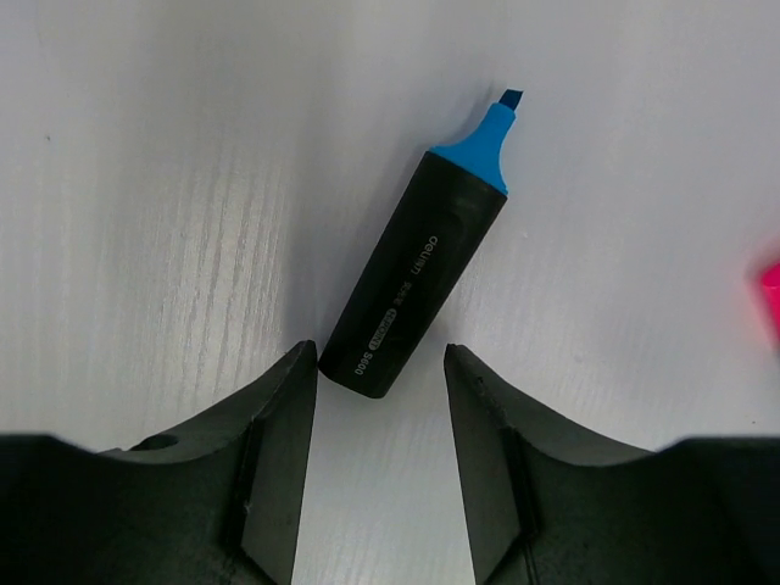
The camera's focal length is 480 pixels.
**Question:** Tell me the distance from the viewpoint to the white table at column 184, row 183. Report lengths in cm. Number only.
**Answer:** 13.8

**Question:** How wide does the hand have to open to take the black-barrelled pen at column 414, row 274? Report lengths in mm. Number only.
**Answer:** 26

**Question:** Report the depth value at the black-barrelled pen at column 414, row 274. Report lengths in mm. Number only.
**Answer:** 135

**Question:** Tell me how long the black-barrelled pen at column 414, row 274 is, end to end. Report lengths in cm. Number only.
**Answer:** 10.1

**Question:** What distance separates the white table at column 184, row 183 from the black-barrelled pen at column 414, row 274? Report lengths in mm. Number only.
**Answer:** 72

